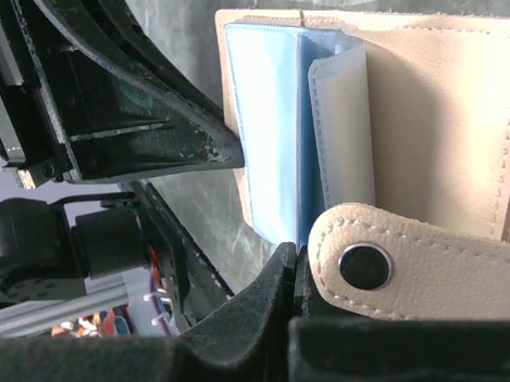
What is the depth value of the snap button @ (364, 264)? No need to be exact.
Answer: around 4 inches
Can you measure the snap button @ (364, 264) to the card holder @ (455, 65)? No need to be exact.
Answer: around 2 inches
